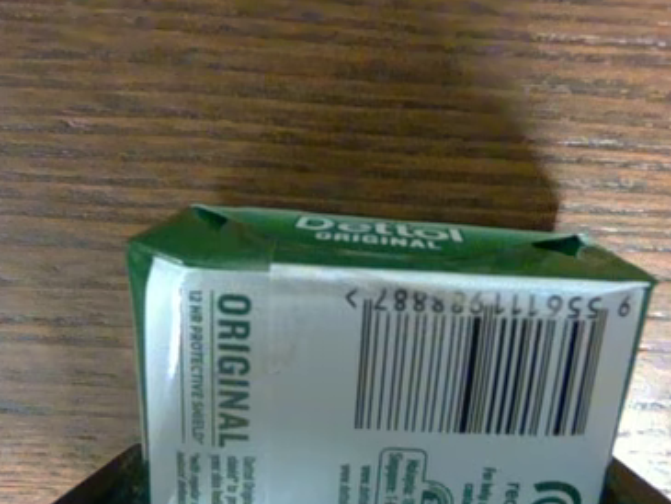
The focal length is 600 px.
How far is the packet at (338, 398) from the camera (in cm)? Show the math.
Real span ≈ 5.2 cm
Edges: (140, 398), (624, 398)
Apparent span = 624 - 140 = 484 px
Depth = focal length × real span / apparent span = 600 × 5.2 / 484 = 6.4 cm
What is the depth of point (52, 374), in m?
0.10
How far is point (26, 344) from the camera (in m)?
0.09
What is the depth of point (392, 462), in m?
0.07
